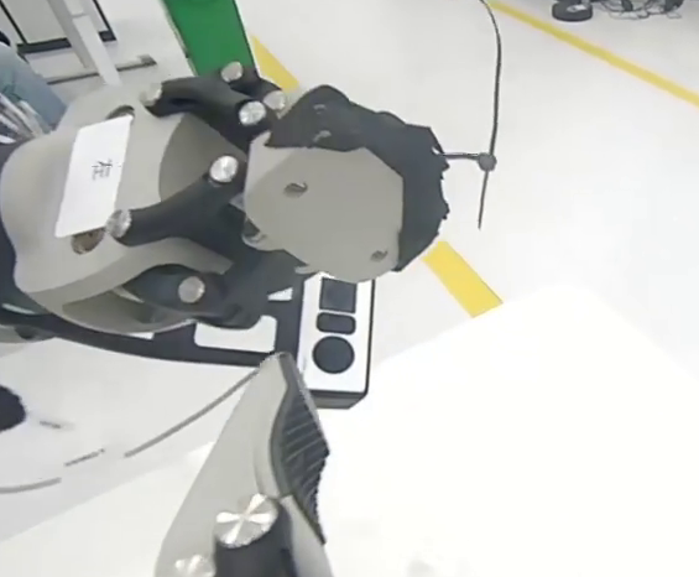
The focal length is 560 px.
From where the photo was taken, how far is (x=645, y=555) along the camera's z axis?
31.2 centimetres

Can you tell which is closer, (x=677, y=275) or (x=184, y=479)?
(x=184, y=479)

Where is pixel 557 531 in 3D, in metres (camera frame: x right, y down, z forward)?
(0.135, 0.166, 0.344)

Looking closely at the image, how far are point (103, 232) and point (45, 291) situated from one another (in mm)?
22

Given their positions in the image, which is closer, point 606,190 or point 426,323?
point 426,323

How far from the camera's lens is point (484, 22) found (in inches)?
125.31

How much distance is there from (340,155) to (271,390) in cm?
6.5

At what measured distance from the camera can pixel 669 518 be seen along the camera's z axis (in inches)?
12.73

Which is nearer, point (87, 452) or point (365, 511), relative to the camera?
point (365, 511)

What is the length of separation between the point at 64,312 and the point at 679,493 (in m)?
0.356

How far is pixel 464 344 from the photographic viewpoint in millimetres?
499

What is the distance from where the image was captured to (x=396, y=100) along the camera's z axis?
252.7cm

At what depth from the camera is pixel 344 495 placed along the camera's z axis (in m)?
0.415

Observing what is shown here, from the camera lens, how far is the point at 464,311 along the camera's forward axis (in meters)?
1.454

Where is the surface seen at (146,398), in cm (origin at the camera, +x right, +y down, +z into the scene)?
(-42.1, 26.0, 152.3)

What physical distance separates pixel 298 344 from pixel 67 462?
4.323ft

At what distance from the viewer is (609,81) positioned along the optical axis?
2.420 metres
